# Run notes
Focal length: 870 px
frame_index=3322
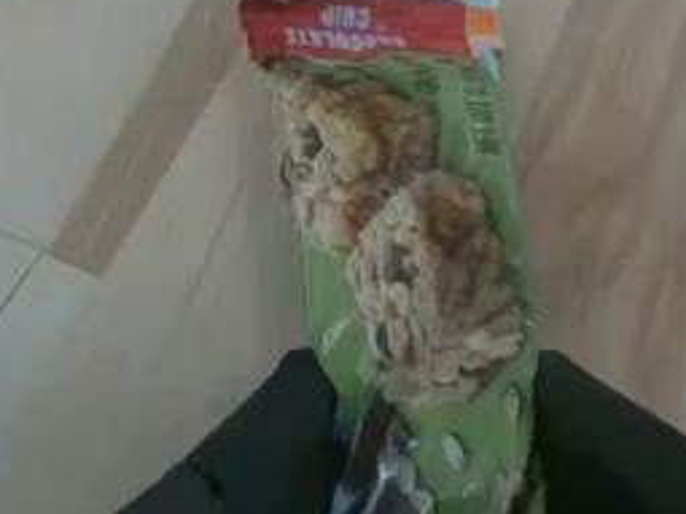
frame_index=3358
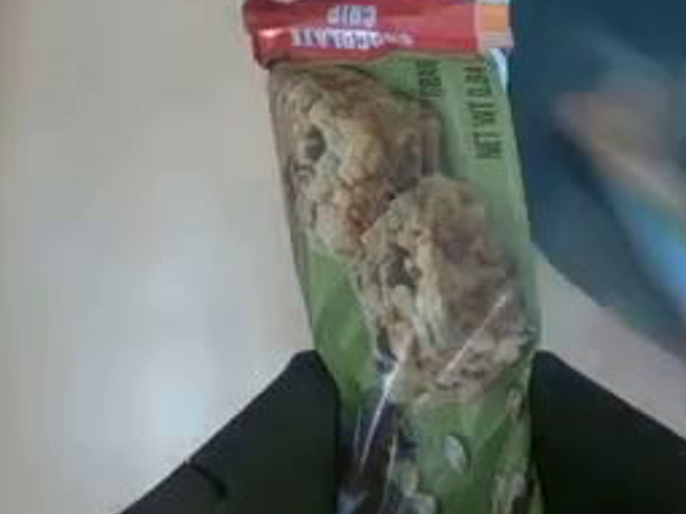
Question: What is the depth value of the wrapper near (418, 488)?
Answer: 90 millimeters

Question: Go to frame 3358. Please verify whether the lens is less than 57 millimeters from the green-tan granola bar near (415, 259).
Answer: no

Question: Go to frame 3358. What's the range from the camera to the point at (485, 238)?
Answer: 104 millimeters

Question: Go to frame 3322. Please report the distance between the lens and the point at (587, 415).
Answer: 86 millimeters

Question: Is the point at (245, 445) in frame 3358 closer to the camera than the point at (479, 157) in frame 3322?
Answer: yes

